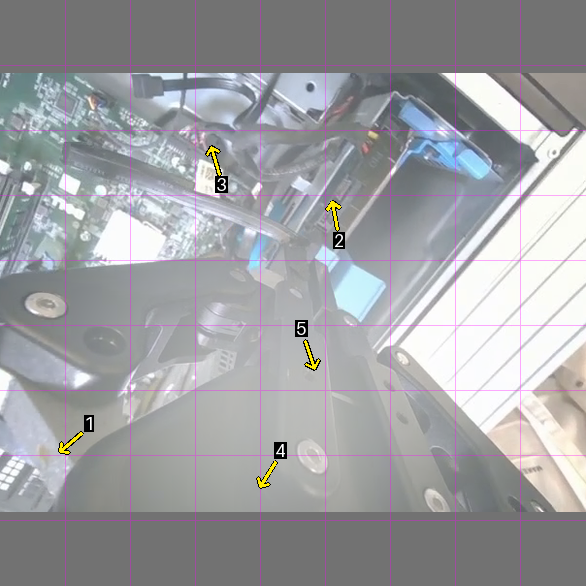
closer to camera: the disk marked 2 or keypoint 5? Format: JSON {"result": "keypoint 5"}
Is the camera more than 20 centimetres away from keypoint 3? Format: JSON {"result": true}
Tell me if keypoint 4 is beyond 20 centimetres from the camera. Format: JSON {"result": false}
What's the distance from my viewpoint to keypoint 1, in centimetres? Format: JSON {"result_cm": 6.0}
